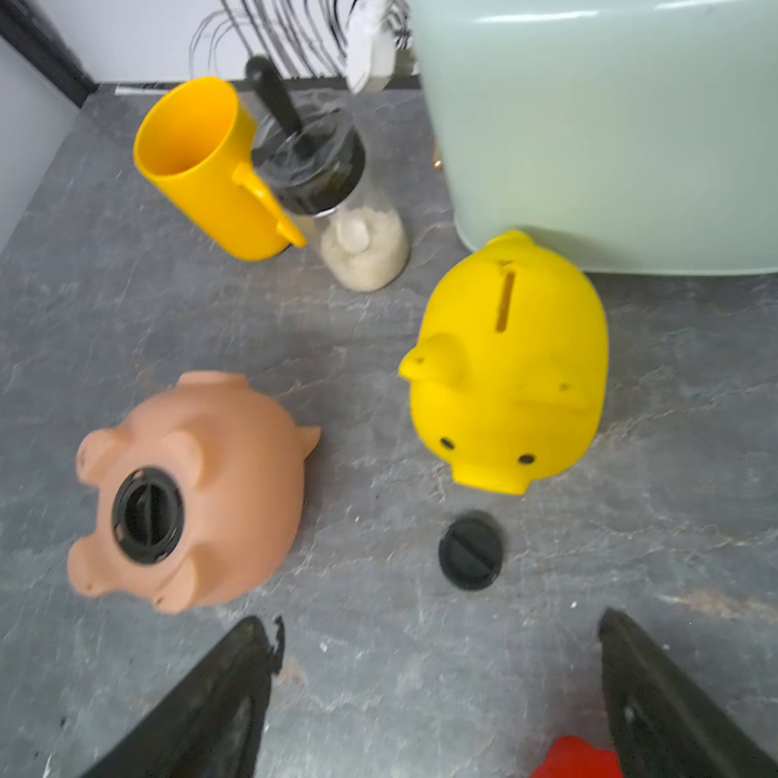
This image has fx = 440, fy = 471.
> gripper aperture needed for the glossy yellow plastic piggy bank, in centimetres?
I'd put it at 10.2cm.
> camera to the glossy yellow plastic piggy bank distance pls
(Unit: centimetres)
It's 17.8cm away.
